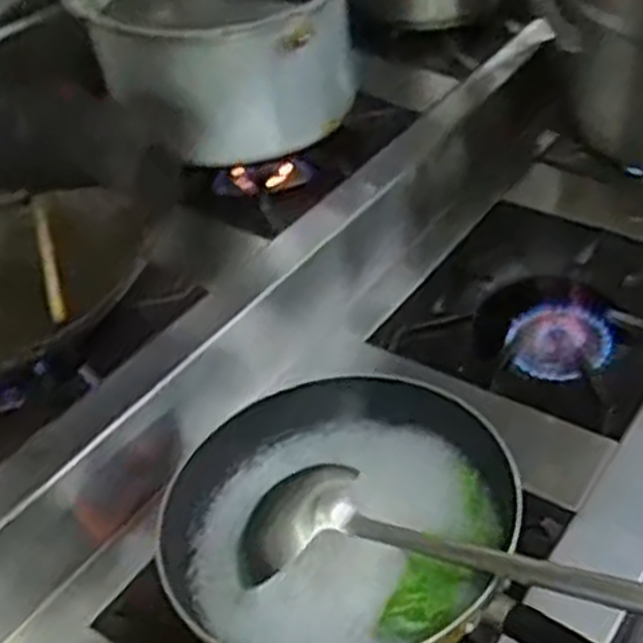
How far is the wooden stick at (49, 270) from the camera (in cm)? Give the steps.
Edges: (37, 197), (59, 326)
True size ≈ 12.1 cm
Apparent size = √((59 − 37)² + (326 − 197)²) = 131 px
Focal length ≈ 910 px
Depth = focal length × true size / apparent size = 910 × 12.1 / 131 = 84.1 cm
